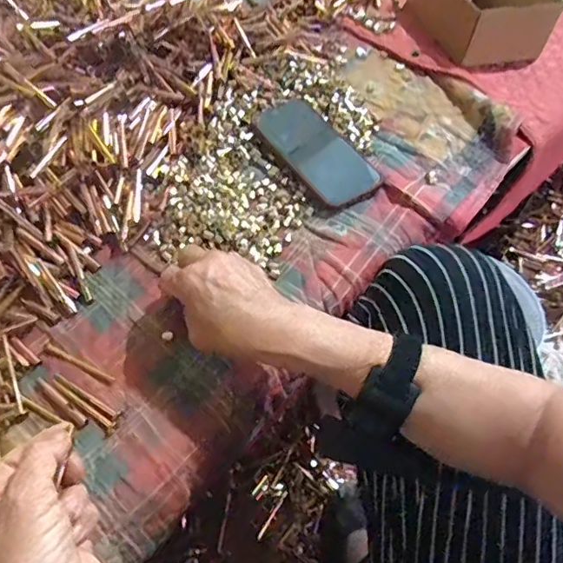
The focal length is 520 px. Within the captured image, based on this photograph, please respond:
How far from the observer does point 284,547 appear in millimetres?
624

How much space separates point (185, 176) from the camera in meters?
0.524

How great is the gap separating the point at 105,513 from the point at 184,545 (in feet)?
0.947

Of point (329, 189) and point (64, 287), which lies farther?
point (329, 189)

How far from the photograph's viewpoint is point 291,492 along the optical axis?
0.686 metres

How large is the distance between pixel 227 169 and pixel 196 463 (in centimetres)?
30.4

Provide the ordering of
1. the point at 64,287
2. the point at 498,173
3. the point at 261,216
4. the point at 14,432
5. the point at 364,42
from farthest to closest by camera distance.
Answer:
the point at 364,42 → the point at 498,173 → the point at 261,216 → the point at 64,287 → the point at 14,432

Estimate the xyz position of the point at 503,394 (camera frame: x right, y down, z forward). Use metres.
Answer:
(0.143, 0.072, 0.333)

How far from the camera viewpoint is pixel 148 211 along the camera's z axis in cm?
51.1

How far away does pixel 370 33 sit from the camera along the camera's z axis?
713 millimetres

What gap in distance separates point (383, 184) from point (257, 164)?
0.455 ft

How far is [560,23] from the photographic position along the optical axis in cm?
75.3

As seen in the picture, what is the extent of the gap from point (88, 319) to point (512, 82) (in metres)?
0.592

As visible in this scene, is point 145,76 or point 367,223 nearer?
point 367,223

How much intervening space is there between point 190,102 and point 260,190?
13.0cm

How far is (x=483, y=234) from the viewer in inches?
41.84

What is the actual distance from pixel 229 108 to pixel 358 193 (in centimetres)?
17.7

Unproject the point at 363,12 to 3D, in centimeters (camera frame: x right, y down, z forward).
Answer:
(11.6, -37.8, 73.2)

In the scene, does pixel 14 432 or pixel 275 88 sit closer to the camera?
pixel 14 432

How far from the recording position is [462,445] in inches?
13.60

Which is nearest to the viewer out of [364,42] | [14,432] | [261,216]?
[14,432]

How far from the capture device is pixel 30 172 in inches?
20.04

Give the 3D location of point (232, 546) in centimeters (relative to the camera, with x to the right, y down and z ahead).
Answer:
(-5.8, 31.5, 61.6)
